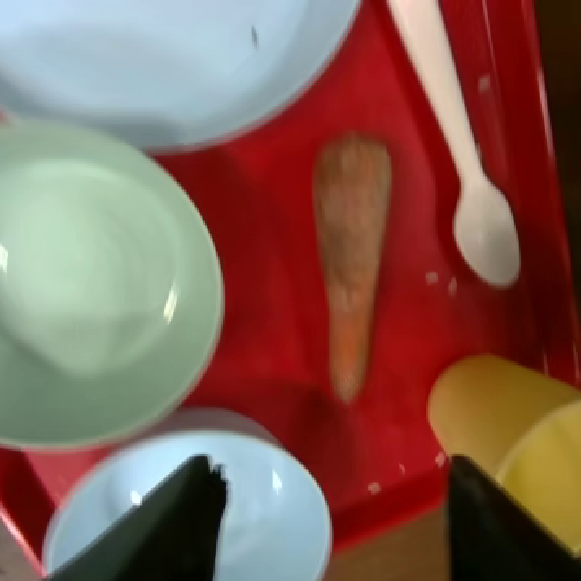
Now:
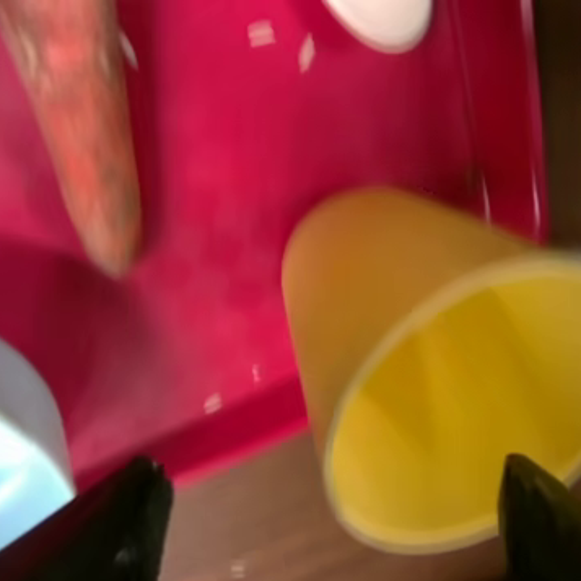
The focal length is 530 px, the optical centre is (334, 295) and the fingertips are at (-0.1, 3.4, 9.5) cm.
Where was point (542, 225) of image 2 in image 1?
[580, 377]
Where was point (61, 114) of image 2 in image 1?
[349, 323]
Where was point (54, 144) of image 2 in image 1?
[337, 336]
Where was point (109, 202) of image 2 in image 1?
[357, 364]
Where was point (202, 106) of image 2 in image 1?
[398, 313]
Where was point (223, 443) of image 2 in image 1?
[377, 517]
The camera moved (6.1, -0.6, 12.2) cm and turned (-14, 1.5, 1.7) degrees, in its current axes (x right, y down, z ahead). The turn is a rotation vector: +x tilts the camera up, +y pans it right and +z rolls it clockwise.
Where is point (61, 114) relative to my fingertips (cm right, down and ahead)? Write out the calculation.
Match in image 1: (349, 323)
Lens distortion: small
Without the rotation = (349, 323) rotated by (14, -1.5, -1.7) degrees = (334, 192)
Disparity in x = 334 − 61 = 273 px
Pixels from centre = 334 − 334 = 0 px
Depth = (focal length × move right − pixels from centre × move ahead) ÷ disparity = (530 × 6.1 − 0 × 12.2) ÷ 273 = (3233 − 0) ÷ 273 = 3233 ÷ 273 = 11.8 cm
Right of the camera = (x − centre x) × depth ÷ focal length = (61 − 334) × 11.8 ÷ 530 = -6.1 cm
Down from the camera = (y − centre y) × depth ÷ focal length = (114 − 295) × 11.8 ÷ 530 = -4.0 cm
Offset = (right, down, depth) − fingertips = (-6.1, -4.0, 11.8) − (-0.1, 3.4, 9.5) = (-6.0, -7.4, 2.3) cm
Between the fingers? no
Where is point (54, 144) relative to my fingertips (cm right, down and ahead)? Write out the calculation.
Match in image 1: (337, 336)
Lens distortion: small
Without the rotation = (337, 336) rotated by (14, -1.5, -1.7) degrees = (322, 206)
Disparity in x = 322 − 54 = 268 px
Pixels from centre = 322 − 334 = -12 px
Depth = (focal length × move right − pixels from centre × move ahead) ÷ disparity = (530 × 6.1 − (-12) × 12.2) ÷ 268 = (3233 − (-146.4)) ÷ 268 = 3379.4 ÷ 268 = 12.6 cm
Right of the camera = (x − centre x) × depth ÷ focal length = (54 − 334) × 12.6 ÷ 530 = -6.7 cm
Down from the camera = (y − centre y) × depth ÷ focal length = (144 − 295) × 12.6 ÷ 530 = -3.6 cm
Offset = (right, down, depth) − fingertips = (-6.7, -3.6, 12.6) − (-0.1, 3.4, 9.5) = (-6.6, -7.0, 3.1) cm
Between the fingers? no
